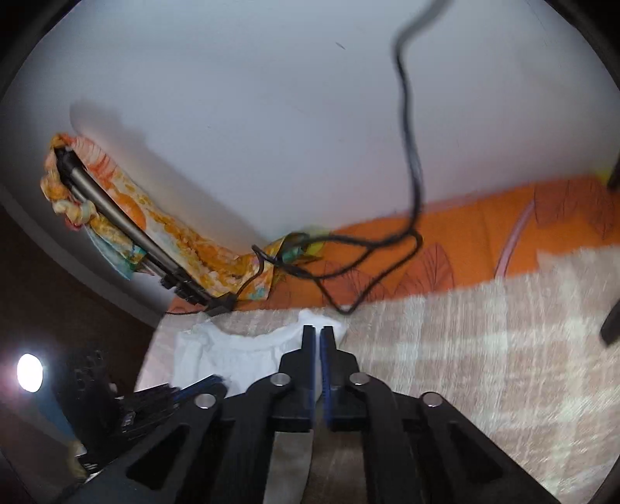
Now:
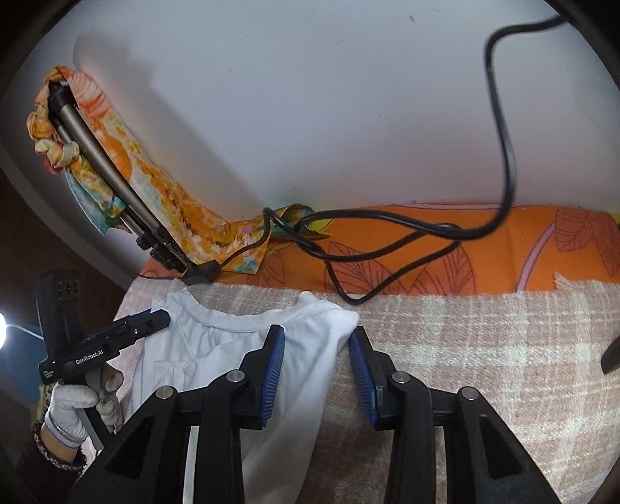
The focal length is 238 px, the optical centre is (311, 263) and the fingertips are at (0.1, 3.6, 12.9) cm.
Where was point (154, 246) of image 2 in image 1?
[176, 285]
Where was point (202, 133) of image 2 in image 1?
[200, 181]
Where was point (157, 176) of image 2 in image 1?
[169, 224]
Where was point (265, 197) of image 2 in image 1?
[266, 230]
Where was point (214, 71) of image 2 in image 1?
[197, 127]
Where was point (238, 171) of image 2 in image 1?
[238, 209]
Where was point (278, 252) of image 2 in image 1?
[284, 277]
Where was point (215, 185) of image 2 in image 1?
[222, 224]
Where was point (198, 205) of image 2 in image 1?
[211, 243]
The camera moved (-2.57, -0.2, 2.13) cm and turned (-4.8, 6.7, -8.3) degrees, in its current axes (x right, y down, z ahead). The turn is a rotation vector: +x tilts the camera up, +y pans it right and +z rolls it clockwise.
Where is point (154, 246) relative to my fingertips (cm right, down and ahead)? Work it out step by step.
Match in image 1: (176, 285)
Lens distortion: too large to triangulate
Depth ≈ 25.3 cm
Right of the camera ≈ -19.9 cm
Down from the camera ≈ -2.2 cm
Offset = (right, down, depth) - fingertips = (-19.9, -2.2, 25.3) - (0.1, 3.6, 12.9) = (-20.0, -5.8, 12.4) cm
Between the fingers? no
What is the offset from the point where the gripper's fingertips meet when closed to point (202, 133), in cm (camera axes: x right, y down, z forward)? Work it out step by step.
Match in image 1: (200, 181)
Lens distortion: too large to triangulate
Depth ≈ 16.6 cm
Right of the camera ≈ -9.4 cm
Down from the camera ≈ -11.2 cm
Offset = (right, down, depth) - fingertips = (-9.4, -11.2, 16.6) - (0.1, 3.6, 12.9) = (-9.5, -14.8, 3.7) cm
Between the fingers? no
